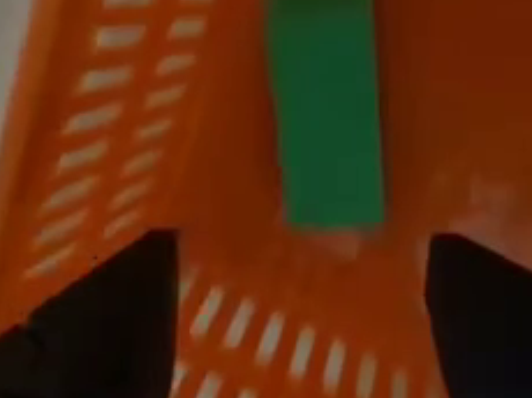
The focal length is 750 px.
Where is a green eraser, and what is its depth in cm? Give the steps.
Position in the image: (320, 10)
Edges: (276, 107), (377, 100)
Size in pixels = sqrt((377 - 276)^2 + (107 - 100)^2) = 101 px
True size: about 1.9 cm
Depth = focal length * true size / size in pixels = 750 * 1.9 / 101 = 14.1 cm
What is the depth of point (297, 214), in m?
0.147
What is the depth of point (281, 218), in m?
0.156
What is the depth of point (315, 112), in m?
0.141
